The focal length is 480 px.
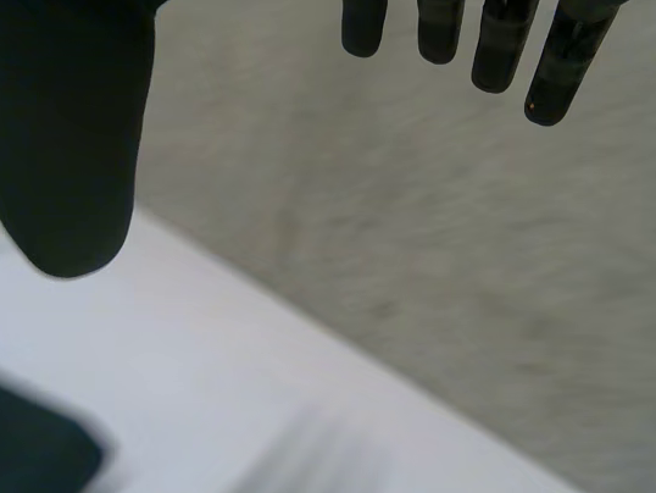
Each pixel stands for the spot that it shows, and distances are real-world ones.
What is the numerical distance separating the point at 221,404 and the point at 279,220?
0.317 metres

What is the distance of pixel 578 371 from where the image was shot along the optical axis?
603mm

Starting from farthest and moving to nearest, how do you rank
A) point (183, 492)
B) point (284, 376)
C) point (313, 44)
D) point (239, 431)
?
point (313, 44)
point (284, 376)
point (239, 431)
point (183, 492)

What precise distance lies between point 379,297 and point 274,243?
17.6 centimetres

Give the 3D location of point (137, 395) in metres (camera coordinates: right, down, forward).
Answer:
(-0.165, 0.129, 0.425)

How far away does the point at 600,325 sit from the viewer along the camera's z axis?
0.586 metres

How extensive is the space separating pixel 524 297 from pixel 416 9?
1.313ft

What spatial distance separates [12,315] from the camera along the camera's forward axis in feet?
1.453

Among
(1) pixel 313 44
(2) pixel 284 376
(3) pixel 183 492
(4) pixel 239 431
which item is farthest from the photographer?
(1) pixel 313 44

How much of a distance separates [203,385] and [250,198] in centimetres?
32.7

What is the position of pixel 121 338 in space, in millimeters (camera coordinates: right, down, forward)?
(-203, 91, 482)

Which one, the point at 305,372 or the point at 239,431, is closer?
the point at 239,431

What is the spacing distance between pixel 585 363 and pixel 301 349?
1.185 feet

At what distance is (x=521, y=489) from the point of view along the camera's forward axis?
0.568m

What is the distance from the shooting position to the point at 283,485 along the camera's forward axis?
0.416m

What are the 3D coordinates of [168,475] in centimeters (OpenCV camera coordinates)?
(-12.0, 17.3, 37.2)

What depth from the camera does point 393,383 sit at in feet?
2.159

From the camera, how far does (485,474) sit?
565 millimetres

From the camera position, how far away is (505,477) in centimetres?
57.6

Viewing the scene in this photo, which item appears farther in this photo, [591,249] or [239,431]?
[591,249]

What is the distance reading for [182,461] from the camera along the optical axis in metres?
0.387

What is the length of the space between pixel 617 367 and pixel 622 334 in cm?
4.3

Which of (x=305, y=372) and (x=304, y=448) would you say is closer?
(x=304, y=448)
